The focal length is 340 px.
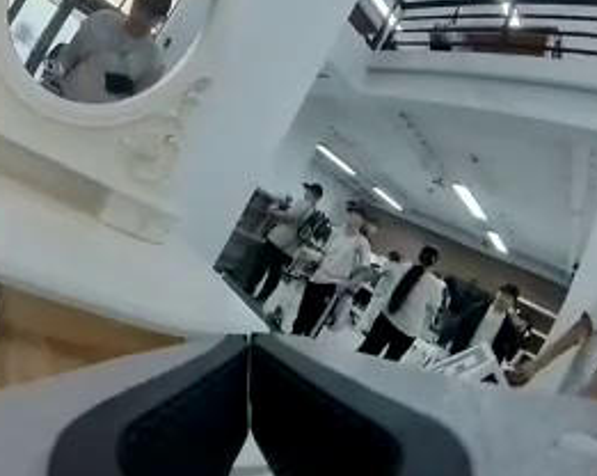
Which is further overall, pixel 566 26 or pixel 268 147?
pixel 566 26

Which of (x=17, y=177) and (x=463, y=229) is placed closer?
(x=17, y=177)

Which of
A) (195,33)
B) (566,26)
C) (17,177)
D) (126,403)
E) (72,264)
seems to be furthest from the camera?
(566,26)

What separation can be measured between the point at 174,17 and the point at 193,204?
0.505 m

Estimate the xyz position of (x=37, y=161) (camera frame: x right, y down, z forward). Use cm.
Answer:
(-52.0, -13.5, 56.4)

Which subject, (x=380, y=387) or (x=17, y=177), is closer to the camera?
(x=380, y=387)

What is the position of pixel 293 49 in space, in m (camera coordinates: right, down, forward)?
(-0.005, -0.565, 0.937)

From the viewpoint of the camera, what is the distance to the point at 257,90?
2.987 feet

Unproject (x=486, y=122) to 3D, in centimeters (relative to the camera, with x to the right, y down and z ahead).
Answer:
(169.7, -96.5, 280.3)

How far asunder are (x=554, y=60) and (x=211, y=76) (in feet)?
8.795

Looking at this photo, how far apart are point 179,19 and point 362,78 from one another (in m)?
3.017

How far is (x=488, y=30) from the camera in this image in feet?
8.953

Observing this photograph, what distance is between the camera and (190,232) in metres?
0.960

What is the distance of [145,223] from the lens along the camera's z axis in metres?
0.712

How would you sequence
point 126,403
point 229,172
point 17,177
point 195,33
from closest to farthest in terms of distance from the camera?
point 126,403 → point 17,177 → point 195,33 → point 229,172

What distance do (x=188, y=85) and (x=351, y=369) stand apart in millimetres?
832

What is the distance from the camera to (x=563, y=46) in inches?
94.07

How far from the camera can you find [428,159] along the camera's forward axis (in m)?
4.495

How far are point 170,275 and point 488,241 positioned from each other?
6.063m

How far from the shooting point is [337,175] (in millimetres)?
5043

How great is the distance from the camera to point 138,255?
0.642 meters

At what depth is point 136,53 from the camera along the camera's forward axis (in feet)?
2.247

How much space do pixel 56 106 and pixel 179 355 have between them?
749 mm
